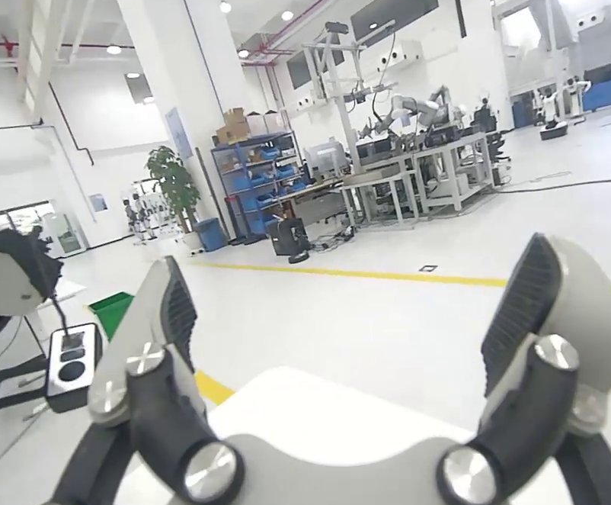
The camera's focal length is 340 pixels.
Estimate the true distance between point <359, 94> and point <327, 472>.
around 15.3 ft
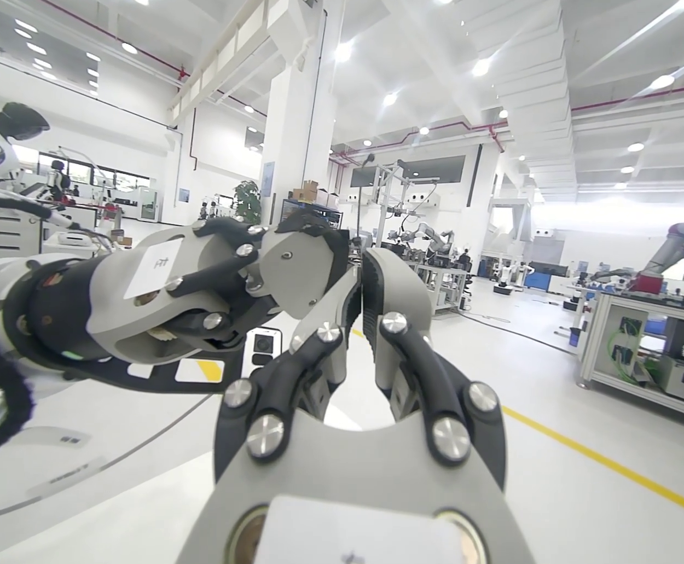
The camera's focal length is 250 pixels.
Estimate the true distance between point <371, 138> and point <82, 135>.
around 23.1 ft
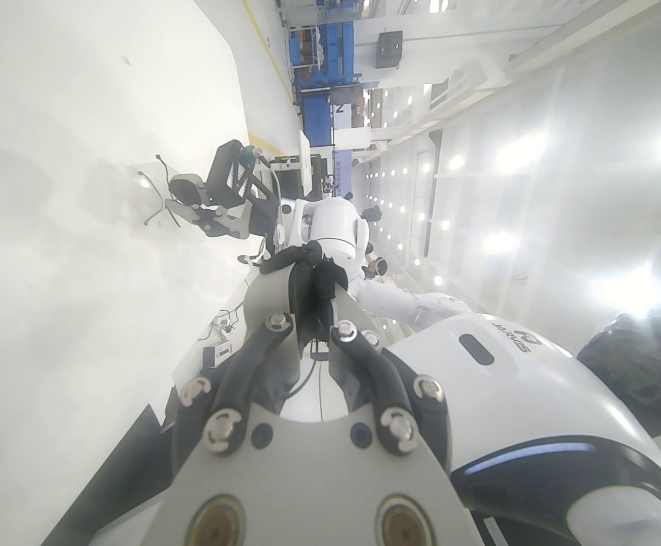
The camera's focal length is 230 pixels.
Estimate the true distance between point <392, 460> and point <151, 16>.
around 1.9 ft
